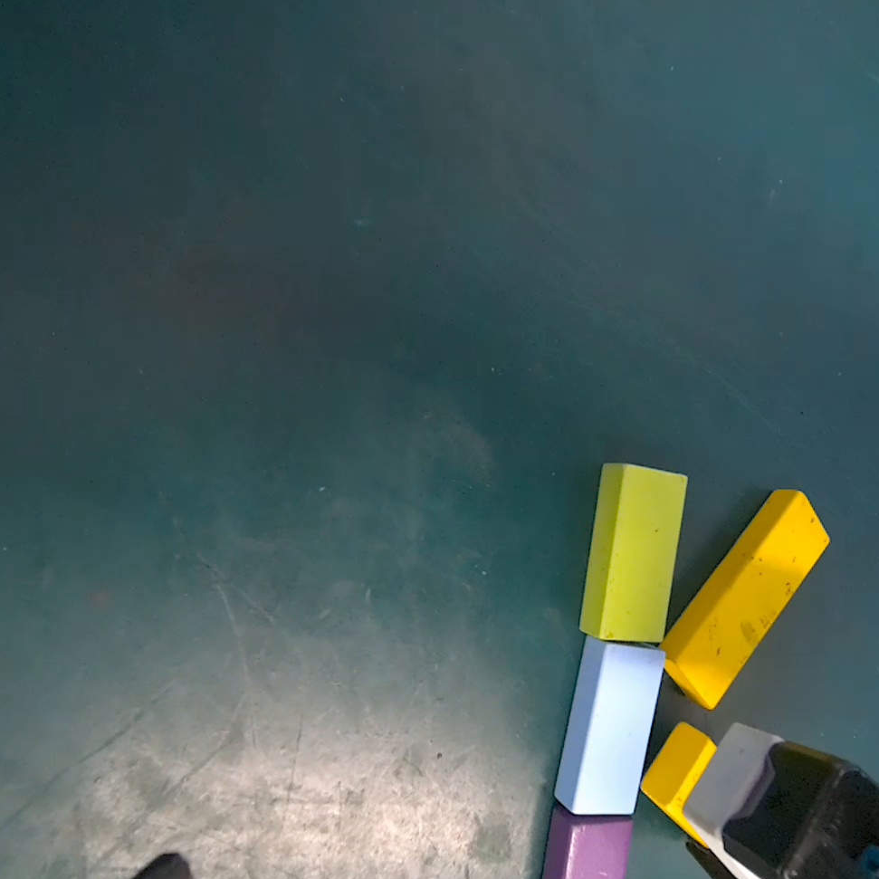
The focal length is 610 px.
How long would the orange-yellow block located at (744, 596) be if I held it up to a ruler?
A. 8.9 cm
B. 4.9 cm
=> A.
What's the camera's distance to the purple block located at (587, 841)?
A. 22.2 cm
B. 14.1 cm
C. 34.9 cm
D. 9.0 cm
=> A.
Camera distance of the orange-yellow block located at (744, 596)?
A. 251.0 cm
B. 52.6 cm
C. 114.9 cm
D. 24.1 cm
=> D.
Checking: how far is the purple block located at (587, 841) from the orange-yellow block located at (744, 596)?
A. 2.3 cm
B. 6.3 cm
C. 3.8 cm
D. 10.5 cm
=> D.
